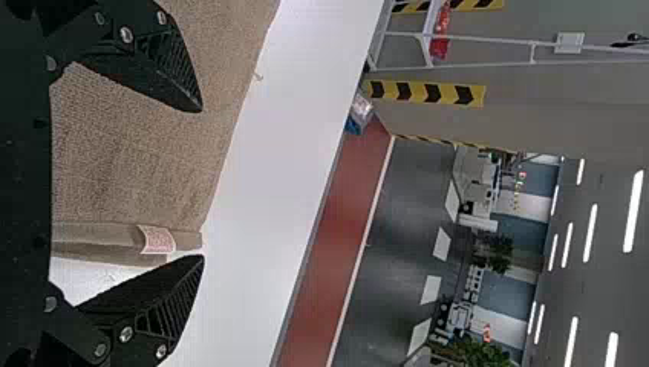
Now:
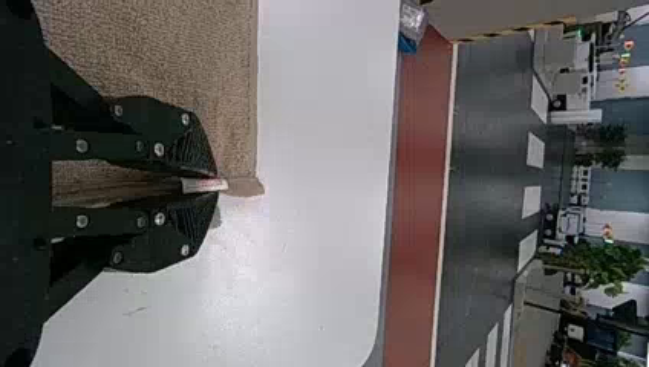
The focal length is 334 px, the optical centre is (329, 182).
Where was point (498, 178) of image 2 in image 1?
[406, 262]
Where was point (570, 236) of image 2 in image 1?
[457, 329]
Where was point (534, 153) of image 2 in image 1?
[441, 246]
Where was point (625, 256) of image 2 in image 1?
[497, 355]
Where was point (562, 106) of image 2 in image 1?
[469, 210]
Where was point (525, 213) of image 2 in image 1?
[424, 300]
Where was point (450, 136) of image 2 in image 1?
[372, 215]
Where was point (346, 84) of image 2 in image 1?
[293, 172]
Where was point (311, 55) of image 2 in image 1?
[272, 147]
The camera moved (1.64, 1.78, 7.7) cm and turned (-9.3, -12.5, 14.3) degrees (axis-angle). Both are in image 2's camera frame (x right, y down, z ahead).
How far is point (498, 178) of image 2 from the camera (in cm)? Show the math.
In image 1: (406, 262)
Lens distortion: small
With the camera's turn undone = (406, 262) rotated by (9.3, 12.5, -14.3) degrees = (497, 179)
Shift in x = 497 - 498 = -1 px, too small to triangulate
Depth ≈ 420.6 cm
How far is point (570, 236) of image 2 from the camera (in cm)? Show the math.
In image 1: (457, 329)
Lens distortion: small
With the camera's turn undone = (457, 329) rotated by (9.3, 12.5, -14.3) degrees = (569, 235)
Shift in x = 569 - 570 = -1 px, too small to triangulate
Depth ≈ 746.7 cm
